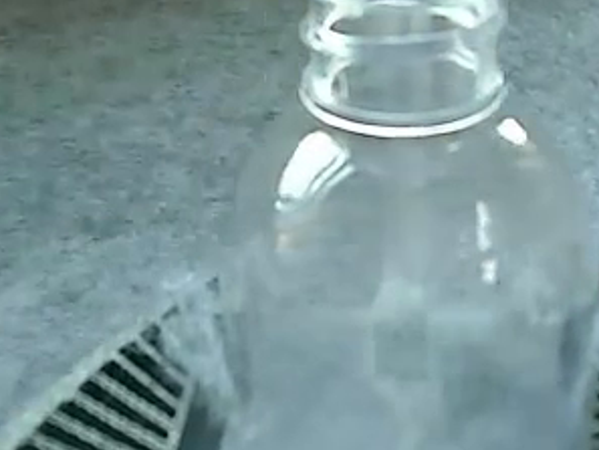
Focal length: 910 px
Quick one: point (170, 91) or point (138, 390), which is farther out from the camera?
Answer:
point (170, 91)
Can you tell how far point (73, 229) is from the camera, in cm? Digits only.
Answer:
28.8
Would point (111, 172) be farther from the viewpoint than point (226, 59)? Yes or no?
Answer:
no
